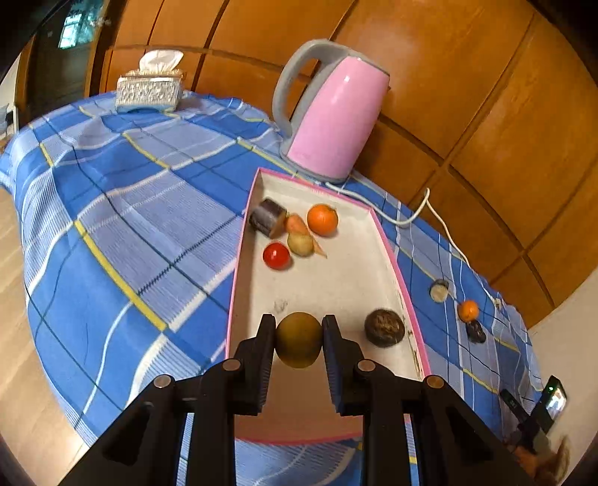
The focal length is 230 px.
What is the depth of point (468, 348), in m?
0.295
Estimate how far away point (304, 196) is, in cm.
32.2
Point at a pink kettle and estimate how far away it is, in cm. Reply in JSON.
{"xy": [329, 129], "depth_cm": 32.6}
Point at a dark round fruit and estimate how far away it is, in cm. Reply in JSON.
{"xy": [385, 328], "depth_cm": 20.4}
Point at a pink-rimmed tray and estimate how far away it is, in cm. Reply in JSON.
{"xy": [360, 279], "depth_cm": 26.9}
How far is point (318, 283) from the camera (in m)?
0.238
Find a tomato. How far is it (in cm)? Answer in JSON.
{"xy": [277, 257], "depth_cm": 21.6}
